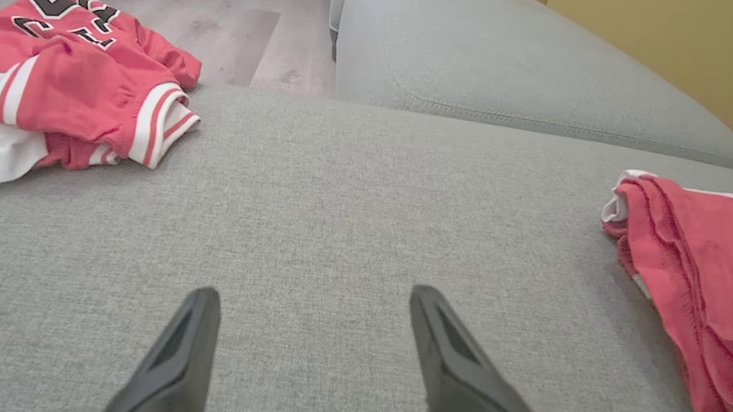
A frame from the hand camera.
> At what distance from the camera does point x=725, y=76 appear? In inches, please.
approx. 35.2 in
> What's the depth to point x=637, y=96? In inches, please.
approx. 29.2 in
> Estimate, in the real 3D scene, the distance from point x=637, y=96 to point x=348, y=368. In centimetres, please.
approx. 71.0 cm
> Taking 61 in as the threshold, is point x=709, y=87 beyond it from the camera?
no
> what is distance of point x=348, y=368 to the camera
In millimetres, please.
approx. 192 mm
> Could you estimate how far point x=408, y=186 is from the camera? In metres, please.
approx. 0.317 m
